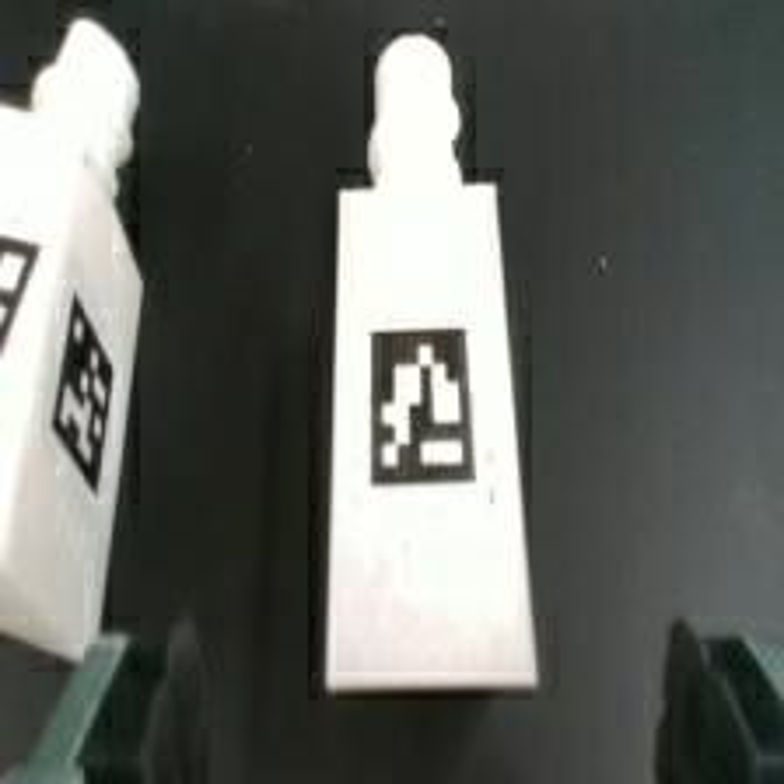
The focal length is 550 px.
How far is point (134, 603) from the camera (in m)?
0.130
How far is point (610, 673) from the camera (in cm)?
12.2
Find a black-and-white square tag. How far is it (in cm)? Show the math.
Position in the image: (421, 379)
Opposite edges: (372, 406), (467, 406)
Span in pixels = 467 − 372 = 95 px
Real span ≈ 1.8 cm
Distance from the camera = focal length × real span ÷ span in pixels = 550 × 1.8 ÷ 95 = 10.4 cm
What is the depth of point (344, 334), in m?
0.111
